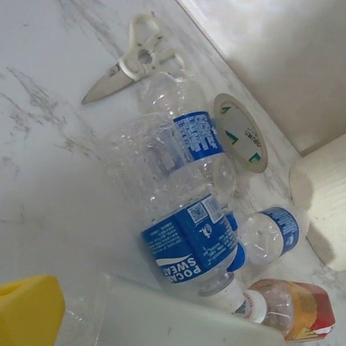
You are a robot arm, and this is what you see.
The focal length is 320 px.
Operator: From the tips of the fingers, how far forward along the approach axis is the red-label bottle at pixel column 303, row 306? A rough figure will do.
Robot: 14 cm
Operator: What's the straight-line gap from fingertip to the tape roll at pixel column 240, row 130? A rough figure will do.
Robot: 33 cm
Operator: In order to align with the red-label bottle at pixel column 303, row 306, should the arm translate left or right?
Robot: Right
